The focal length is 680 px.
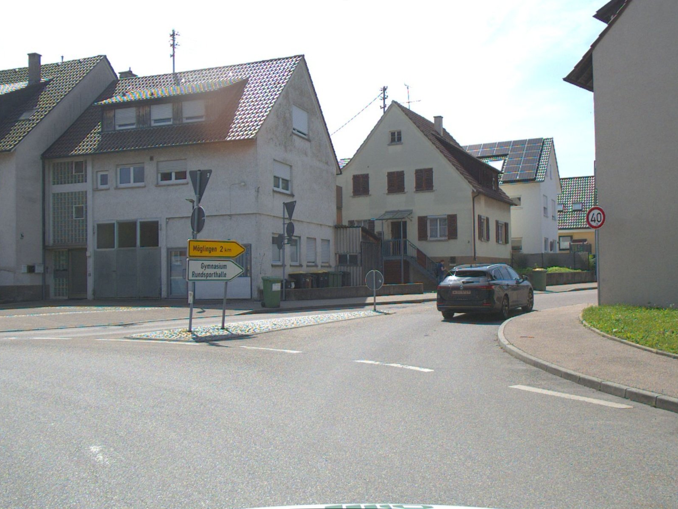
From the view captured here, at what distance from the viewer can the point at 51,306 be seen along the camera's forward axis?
2721 cm

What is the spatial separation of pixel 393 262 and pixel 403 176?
4900mm

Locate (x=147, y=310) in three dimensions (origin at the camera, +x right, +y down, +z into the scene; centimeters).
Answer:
(-665, 185, 2381)

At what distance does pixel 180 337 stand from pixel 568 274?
104 ft

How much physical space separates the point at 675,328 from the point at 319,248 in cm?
2259

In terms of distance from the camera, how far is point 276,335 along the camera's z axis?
15.7 meters

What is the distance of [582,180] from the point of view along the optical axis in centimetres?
6174

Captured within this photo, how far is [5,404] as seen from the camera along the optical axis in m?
7.39

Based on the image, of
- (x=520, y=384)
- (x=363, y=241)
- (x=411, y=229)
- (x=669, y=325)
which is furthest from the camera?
(x=411, y=229)

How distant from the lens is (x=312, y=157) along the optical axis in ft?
110

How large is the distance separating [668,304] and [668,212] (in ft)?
7.54

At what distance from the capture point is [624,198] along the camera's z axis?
61.8 feet

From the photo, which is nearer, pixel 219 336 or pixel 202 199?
pixel 219 336

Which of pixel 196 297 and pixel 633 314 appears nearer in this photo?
pixel 633 314

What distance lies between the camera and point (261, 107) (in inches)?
1155

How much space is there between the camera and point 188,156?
28.9m

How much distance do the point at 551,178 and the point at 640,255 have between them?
35077mm

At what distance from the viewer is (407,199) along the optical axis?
39.8 m

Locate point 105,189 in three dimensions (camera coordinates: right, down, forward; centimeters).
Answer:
(-1040, -276, 3051)

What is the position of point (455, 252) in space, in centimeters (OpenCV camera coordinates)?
(657, -12, 3841)

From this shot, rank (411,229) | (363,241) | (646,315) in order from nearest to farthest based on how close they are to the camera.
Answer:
(646,315)
(363,241)
(411,229)

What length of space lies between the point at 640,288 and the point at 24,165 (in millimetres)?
25115

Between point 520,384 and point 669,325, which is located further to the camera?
point 669,325
